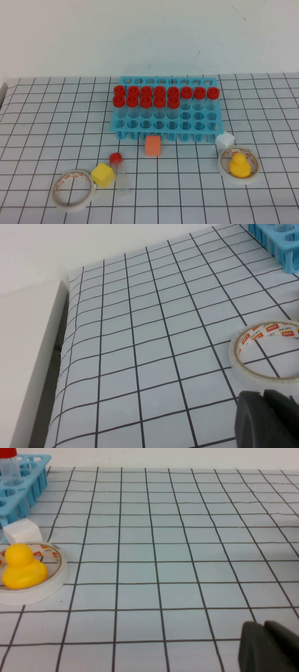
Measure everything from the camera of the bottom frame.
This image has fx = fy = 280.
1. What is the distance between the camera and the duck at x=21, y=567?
11.2 in
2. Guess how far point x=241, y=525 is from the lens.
16.5 in
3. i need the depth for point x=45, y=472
18.2 in
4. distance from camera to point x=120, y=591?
12.0 in
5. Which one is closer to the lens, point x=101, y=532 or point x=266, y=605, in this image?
point x=266, y=605
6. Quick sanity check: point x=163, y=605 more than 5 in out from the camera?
yes
